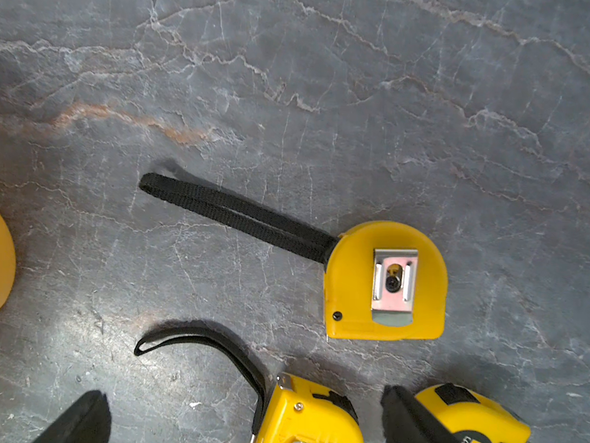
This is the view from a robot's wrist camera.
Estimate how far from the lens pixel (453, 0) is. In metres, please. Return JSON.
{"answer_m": 0.184}
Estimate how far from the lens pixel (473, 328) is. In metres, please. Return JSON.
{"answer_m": 0.204}
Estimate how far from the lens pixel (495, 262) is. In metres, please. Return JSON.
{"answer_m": 0.201}
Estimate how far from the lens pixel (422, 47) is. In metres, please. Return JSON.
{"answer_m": 0.184}
